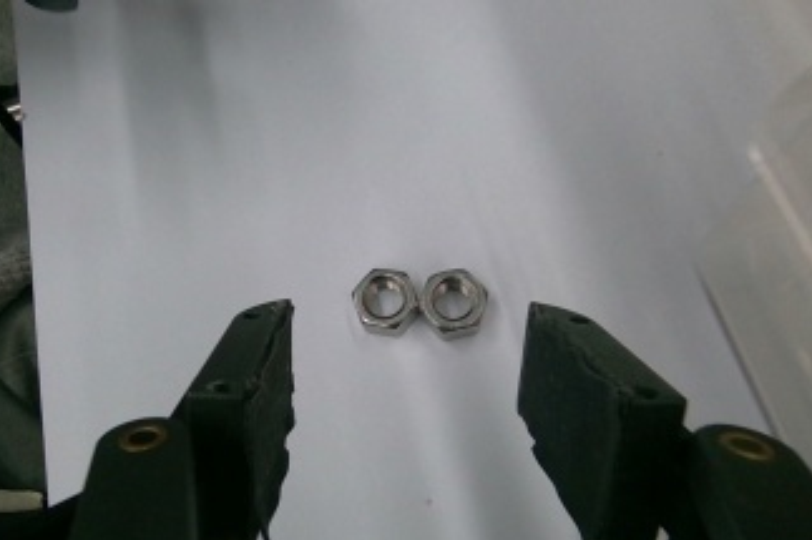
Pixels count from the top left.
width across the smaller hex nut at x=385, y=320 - 2 cm
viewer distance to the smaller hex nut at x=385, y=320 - 19 cm
